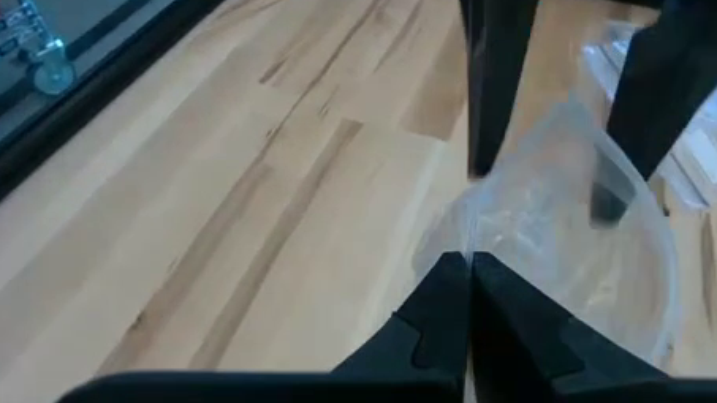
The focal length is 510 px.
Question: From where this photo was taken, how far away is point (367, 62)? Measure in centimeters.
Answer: 47.0

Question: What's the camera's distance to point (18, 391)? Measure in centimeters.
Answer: 29.9

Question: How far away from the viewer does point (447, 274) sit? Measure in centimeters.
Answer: 9.0

